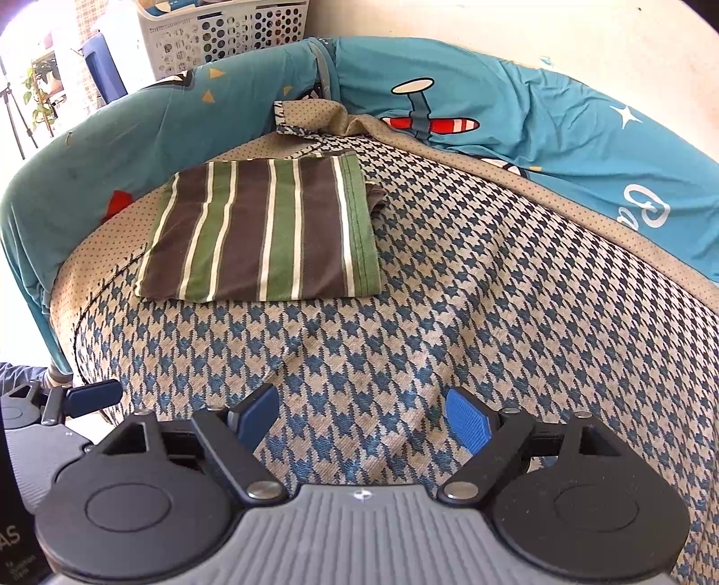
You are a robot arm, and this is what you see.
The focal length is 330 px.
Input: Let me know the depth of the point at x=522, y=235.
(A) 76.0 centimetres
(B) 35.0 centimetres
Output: B
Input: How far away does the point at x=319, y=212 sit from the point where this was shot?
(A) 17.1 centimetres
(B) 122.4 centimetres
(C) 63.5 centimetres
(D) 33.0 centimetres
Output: D
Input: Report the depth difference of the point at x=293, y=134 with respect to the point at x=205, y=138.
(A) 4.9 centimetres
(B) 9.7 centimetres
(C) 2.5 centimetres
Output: B
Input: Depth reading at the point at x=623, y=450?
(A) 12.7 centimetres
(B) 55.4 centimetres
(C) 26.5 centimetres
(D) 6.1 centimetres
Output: D
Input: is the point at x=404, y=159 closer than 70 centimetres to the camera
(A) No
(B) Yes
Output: B
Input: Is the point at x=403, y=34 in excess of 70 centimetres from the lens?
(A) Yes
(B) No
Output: B
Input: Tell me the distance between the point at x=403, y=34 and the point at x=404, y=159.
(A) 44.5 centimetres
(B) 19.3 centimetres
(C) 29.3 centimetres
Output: C
